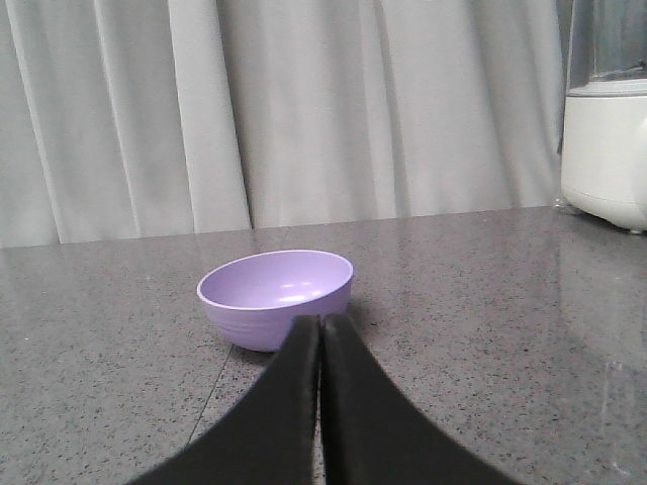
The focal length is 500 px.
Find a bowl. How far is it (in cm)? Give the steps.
Position in the image: (253, 297)
Endpoints: (215, 324), (345, 259)
Span in pixels = √((345 − 215)² + (324 − 259)²) = 145 px
Physical span ≈ 12.9 cm
Distance from the camera = focal length × physical span ÷ span in pixels = 500 × 12.9 ÷ 145 = 44.5 cm
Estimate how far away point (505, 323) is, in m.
0.431
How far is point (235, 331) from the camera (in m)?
0.388
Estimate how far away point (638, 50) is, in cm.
64.5
